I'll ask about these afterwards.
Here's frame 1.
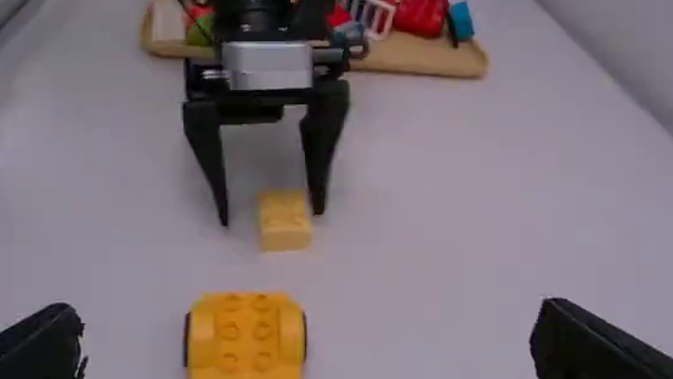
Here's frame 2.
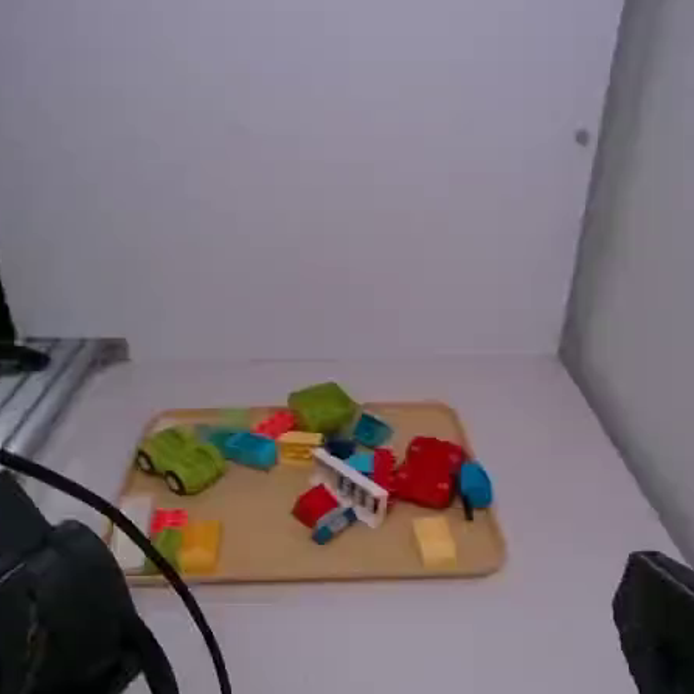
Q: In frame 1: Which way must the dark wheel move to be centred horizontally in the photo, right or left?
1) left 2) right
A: 2
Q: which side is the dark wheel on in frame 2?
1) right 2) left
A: 2
